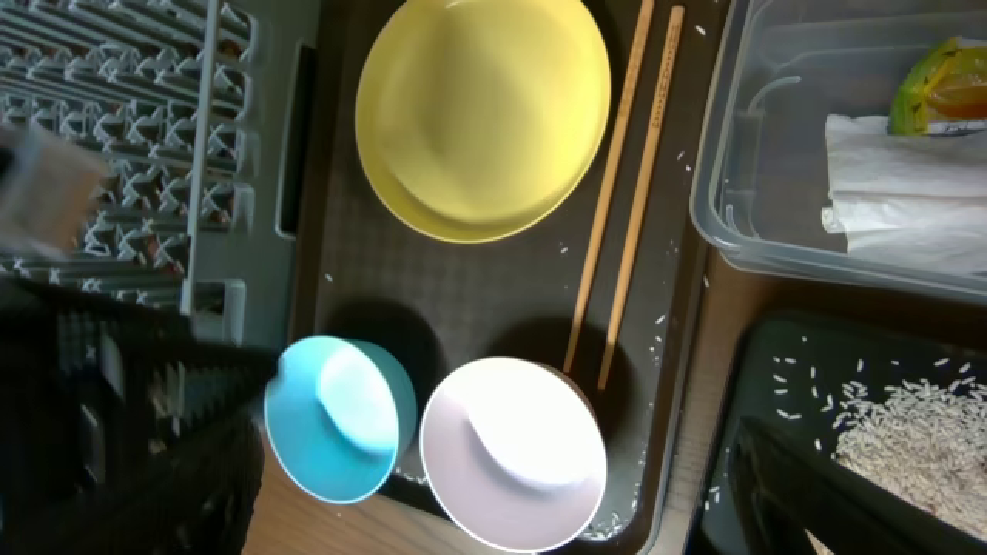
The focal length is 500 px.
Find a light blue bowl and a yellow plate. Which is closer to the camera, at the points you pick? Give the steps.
Light blue bowl: at (341, 407), depth ≈ 40.3 cm
Yellow plate: at (485, 93), depth ≈ 35.0 cm
Depths: 35.0 < 40.3
Answer: yellow plate
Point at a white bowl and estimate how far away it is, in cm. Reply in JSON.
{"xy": [512, 440], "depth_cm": 33.9}
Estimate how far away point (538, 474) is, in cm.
33.8
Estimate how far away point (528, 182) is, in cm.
34.0
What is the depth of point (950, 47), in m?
0.23
